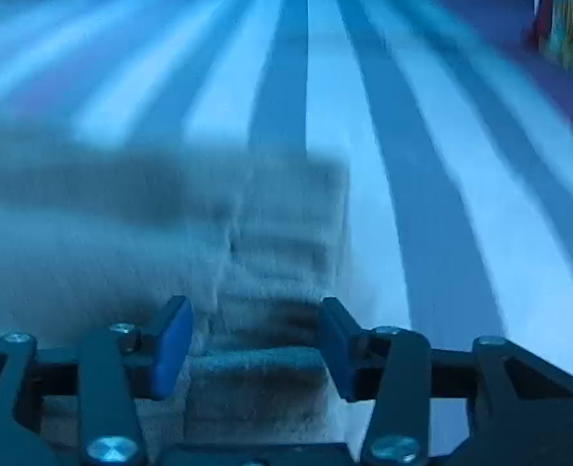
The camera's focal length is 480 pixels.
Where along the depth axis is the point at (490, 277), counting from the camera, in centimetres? Around 22.4 centimetres.
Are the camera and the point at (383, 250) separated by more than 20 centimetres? Yes.
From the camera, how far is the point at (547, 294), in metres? Around 0.212 metres.
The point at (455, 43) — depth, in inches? Around 23.1 inches.
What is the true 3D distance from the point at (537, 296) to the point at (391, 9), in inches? Around 27.5 inches.
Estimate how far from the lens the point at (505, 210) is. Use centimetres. Around 26.9 centimetres.
